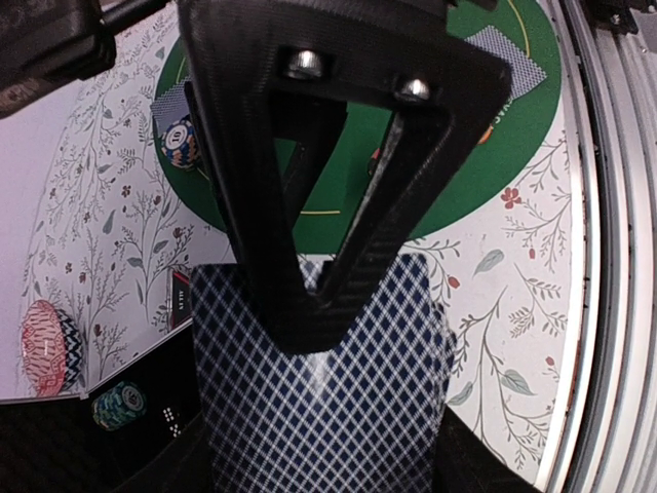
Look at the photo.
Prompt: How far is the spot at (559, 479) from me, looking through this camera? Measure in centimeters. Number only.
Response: 20.8

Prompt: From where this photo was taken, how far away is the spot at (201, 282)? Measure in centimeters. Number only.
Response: 7.5

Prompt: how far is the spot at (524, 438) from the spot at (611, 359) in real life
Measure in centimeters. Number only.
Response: 9.8

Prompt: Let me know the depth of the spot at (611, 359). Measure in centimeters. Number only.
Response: 21.0

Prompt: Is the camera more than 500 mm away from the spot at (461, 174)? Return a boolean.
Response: False

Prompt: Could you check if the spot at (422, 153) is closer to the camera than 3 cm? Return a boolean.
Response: False

